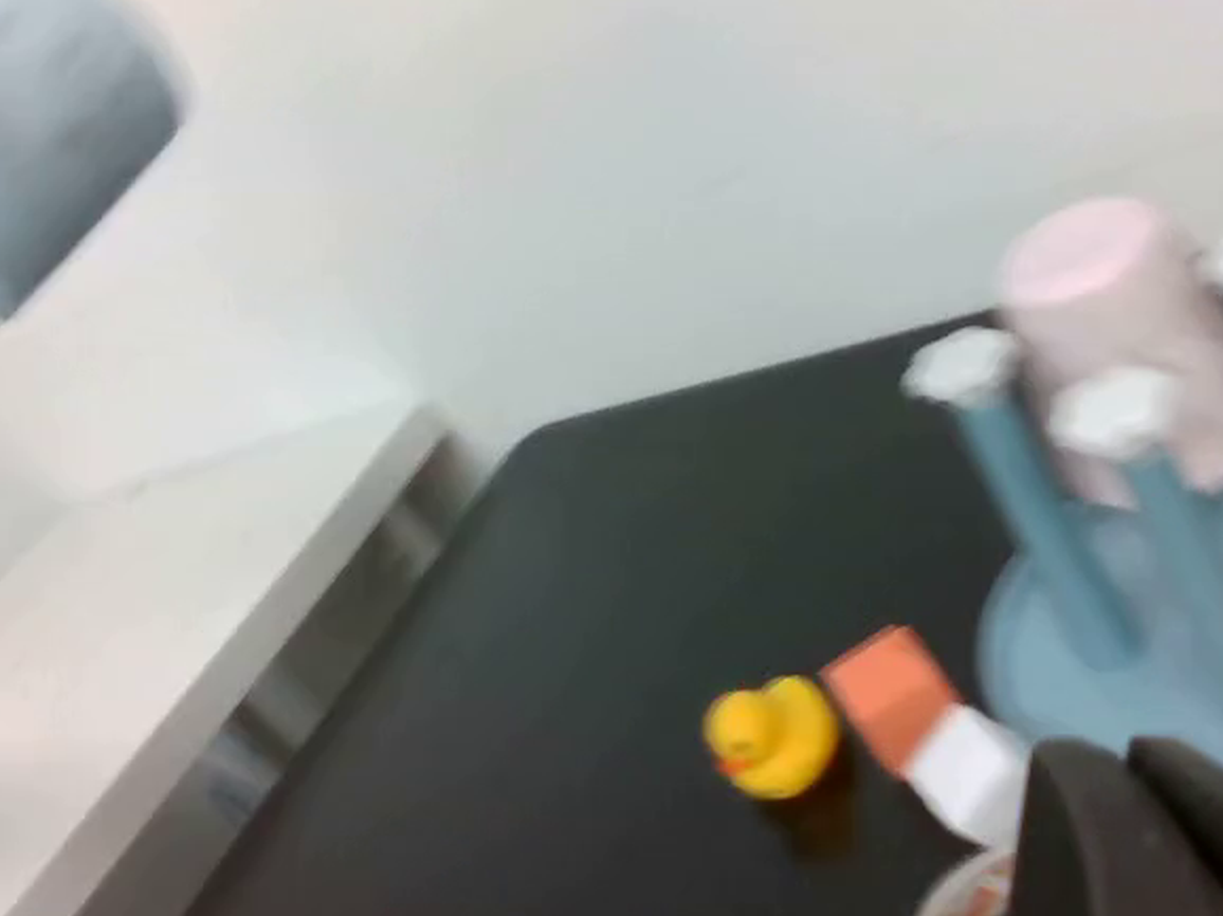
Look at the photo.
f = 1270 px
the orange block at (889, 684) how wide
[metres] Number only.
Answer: 0.033
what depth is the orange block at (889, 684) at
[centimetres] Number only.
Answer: 43.3
